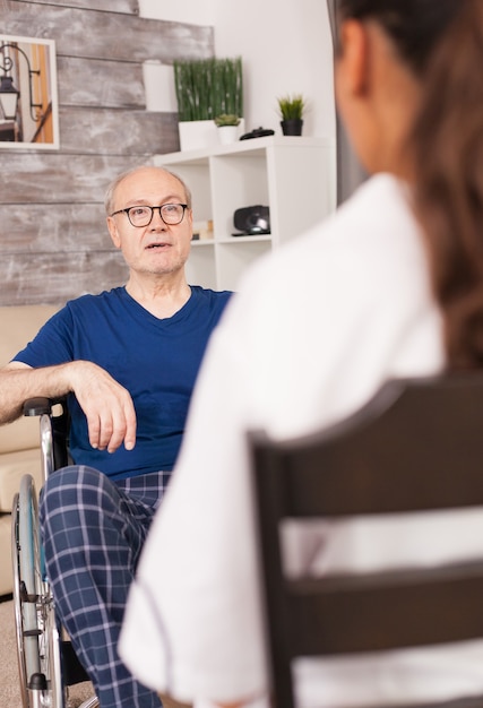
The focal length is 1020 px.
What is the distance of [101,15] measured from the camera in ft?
13.6

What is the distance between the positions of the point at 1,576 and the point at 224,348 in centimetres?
263

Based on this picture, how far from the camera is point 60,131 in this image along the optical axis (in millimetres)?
4059

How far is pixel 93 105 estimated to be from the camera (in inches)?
163

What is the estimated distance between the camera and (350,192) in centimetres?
361

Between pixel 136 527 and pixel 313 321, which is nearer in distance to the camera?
pixel 313 321

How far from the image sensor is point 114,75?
4207mm

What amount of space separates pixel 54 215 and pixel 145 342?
1.97 m

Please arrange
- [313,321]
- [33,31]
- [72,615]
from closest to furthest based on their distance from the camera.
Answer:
1. [313,321]
2. [72,615]
3. [33,31]

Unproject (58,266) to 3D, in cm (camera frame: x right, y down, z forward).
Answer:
(-73, -35, 406)

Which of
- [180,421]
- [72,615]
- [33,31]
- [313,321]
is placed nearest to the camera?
[313,321]

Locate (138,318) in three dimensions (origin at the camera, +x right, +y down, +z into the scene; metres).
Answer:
(-0.23, -0.08, 2.26)

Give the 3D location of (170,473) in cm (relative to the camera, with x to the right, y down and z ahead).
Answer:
(-15, 24, 210)

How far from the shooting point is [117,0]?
165 inches

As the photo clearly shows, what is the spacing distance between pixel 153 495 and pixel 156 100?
105 inches

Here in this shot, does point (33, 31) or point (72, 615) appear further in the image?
point (33, 31)

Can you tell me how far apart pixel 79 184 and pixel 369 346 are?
3.53 meters

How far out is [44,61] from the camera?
3.98m

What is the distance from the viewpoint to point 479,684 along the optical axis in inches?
30.8

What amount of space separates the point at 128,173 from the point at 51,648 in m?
1.14

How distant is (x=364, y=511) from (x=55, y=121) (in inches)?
141

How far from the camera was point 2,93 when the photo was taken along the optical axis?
3.88 m

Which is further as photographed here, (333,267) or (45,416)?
(45,416)
